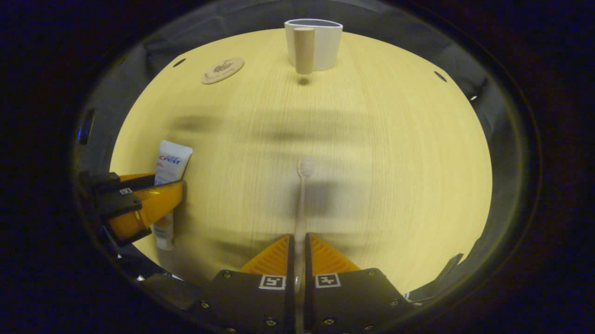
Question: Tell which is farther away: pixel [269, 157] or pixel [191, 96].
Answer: Pixel [191, 96]

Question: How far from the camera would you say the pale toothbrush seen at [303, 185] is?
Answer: 148 mm

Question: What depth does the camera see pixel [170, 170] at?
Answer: 135 mm

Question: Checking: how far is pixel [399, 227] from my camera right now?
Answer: 134 mm

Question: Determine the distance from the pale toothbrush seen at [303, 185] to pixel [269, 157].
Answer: 49 mm

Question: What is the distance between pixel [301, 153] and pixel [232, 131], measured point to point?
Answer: 90 mm

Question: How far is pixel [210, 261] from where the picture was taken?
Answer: 132 mm

